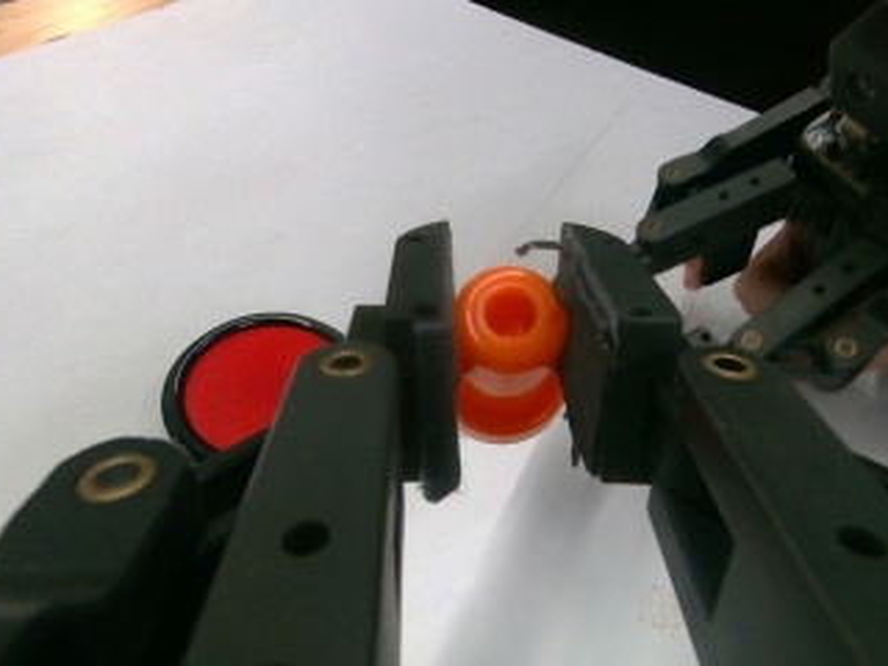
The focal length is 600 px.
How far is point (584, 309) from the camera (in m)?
0.091
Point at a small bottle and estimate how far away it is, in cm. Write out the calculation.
Pixel: (509, 312)
Opposite edges: (511, 267), (511, 442)
Apparent size = 442 - 267 = 175 px
Actual size: about 3.0 cm
Depth = focal length * actual size / apparent size = 600 * 3.0 / 175 = 10.3 cm
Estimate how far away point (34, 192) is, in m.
0.264
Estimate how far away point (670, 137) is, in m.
0.399
